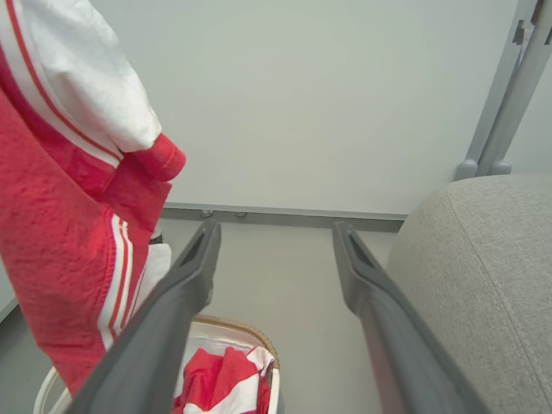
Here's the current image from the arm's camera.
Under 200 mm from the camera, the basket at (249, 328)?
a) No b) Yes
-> a)
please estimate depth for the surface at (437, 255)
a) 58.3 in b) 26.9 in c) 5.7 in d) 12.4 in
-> d)
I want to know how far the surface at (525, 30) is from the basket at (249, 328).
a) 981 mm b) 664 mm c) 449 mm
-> b)
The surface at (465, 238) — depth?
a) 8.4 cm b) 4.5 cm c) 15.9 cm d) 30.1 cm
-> d)
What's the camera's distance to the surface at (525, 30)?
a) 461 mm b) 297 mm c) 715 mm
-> a)
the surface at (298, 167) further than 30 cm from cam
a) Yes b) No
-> a)
